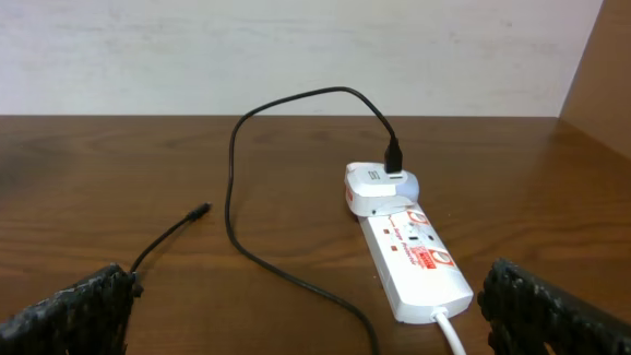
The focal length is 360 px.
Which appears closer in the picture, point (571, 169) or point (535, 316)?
point (535, 316)

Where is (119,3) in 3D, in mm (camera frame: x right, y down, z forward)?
(-281, -249, 485)

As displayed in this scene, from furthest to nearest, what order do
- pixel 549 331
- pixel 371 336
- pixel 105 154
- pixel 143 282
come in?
pixel 105 154 > pixel 143 282 > pixel 371 336 > pixel 549 331

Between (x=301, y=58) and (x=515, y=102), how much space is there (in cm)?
38.8

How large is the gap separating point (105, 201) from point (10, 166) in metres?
0.18

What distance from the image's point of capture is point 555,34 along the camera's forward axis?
57.9 cm

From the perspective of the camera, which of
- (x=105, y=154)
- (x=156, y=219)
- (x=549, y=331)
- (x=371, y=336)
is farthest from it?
(x=105, y=154)

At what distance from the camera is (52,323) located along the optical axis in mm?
65

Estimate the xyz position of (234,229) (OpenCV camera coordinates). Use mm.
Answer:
(-84, 54, 361)

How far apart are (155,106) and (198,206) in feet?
0.92

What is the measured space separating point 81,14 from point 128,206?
1.033 ft

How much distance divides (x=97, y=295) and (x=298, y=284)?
239mm

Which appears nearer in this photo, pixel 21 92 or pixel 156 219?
pixel 156 219

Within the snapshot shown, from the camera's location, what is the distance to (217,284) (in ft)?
0.99

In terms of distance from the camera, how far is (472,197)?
0.42m

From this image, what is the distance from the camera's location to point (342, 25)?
0.54 metres

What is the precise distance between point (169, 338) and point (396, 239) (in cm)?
20.2

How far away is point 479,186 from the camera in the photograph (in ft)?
1.46

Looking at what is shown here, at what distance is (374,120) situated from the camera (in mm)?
596

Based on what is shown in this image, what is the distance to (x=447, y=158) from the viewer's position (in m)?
0.50

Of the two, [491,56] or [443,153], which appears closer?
[443,153]

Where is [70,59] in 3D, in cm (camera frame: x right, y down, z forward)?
(-37.6, -18.1, 51.7)

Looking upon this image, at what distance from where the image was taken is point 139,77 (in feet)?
1.78
